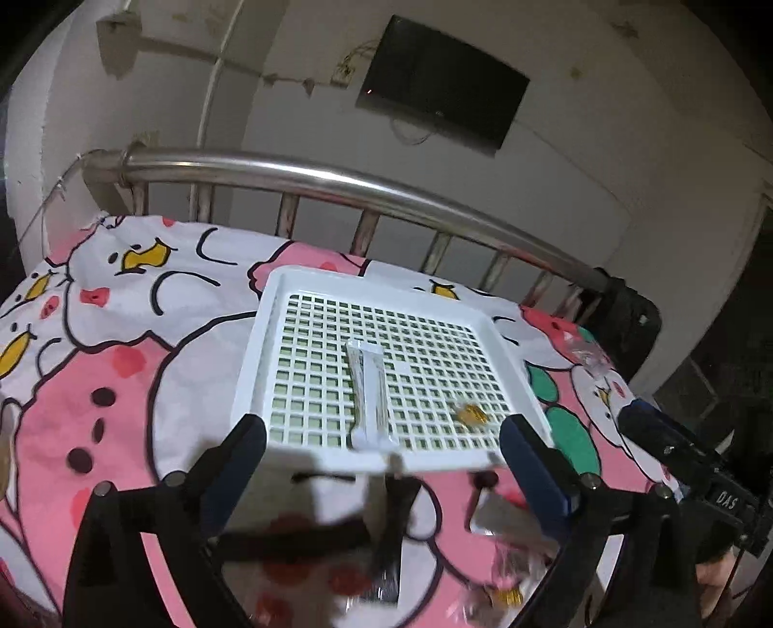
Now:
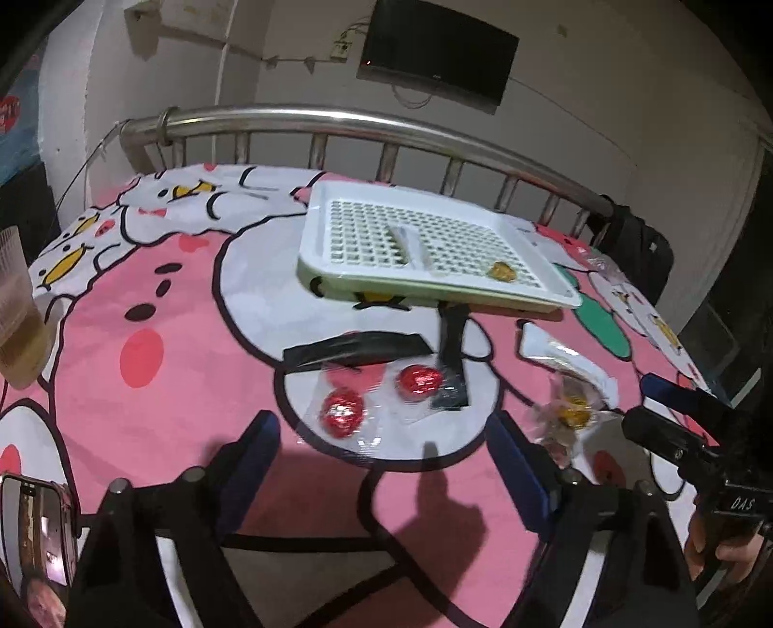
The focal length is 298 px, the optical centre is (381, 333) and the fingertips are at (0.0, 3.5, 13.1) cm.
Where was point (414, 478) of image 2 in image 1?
out of view
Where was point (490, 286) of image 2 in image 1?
[449, 462]
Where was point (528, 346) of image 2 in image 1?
[479, 520]
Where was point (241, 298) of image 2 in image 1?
[173, 463]
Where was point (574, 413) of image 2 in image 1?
[510, 593]
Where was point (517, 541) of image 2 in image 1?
out of view
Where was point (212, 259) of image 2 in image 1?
[145, 396]
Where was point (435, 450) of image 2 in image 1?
out of view
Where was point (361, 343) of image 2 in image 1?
[293, 539]
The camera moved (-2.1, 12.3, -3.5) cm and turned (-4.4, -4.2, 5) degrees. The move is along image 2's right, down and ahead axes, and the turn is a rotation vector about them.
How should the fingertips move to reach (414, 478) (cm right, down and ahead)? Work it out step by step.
Match in image 1: out of view, so can't triangulate
Depth by eye ~ 15.2 cm
Right of the camera ~ 1.8 cm
Down from the camera ~ 8.2 cm
Offset = (right, down, depth) - fingertips = (1.8, 8.2, 15.2) - (0.0, 3.5, 13.1) = (1.8, 4.7, 2.1) cm
Between the fingers? no
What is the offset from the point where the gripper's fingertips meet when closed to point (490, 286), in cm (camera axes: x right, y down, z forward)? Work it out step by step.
Match in image 1: (449, 462)
Lens distortion: too large to triangulate
Depth by eye ~ 25.3 cm
Right of the camera ~ 9.8 cm
Down from the camera ~ -4.2 cm
Offset = (right, down, depth) - fingertips = (9.8, -4.2, 25.3) - (0.0, 3.5, 13.1) = (9.8, -7.7, 12.2) cm
Between the fingers? no
